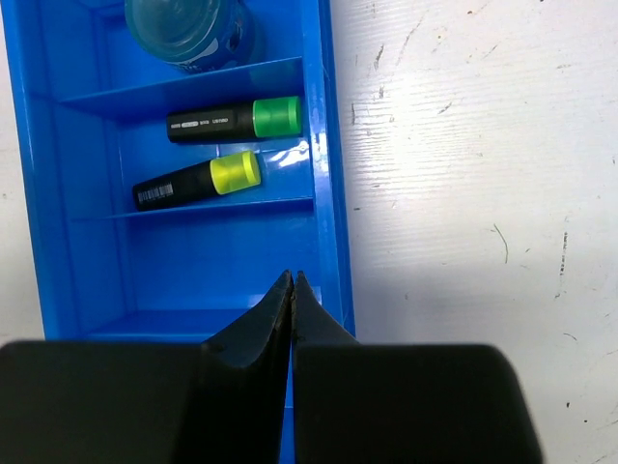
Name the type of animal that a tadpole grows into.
A frog or toad

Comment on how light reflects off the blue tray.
The glossy blue plastic shows some bright, shiny reflections.

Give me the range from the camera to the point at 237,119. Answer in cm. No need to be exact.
27

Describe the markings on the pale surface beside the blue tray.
Dark scratches and scuffs

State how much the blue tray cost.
I can't tell the tray's price from the photo.

